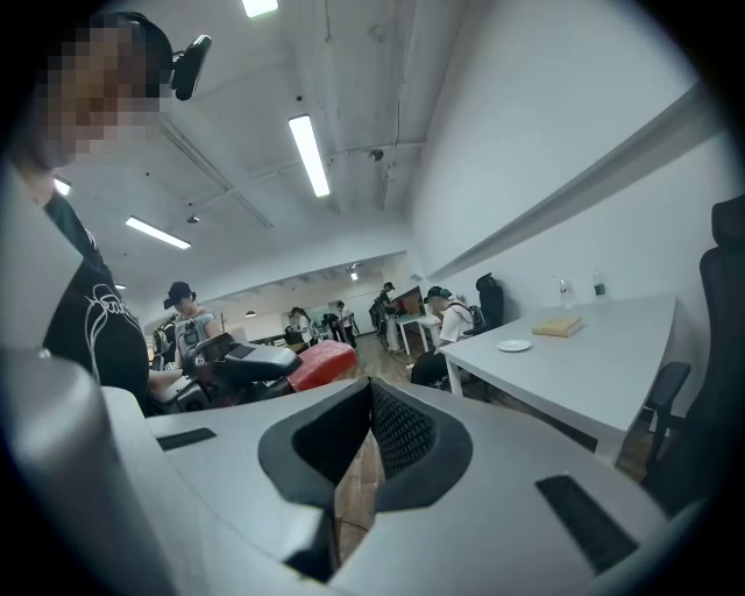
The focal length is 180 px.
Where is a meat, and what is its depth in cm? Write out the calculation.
Pixel: (324, 363)
Edges: (288, 381), (352, 349)
Apparent span = sqrt((352 - 288)**2 + (381 - 349)**2) = 72 px
Physical span ~ 5.9 cm
Depth = focal length * physical span / apparent span = 180 * 5.9 / 72 = 14.8 cm
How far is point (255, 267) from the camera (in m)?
3.232
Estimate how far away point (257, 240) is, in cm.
329.4
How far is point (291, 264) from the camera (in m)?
3.269
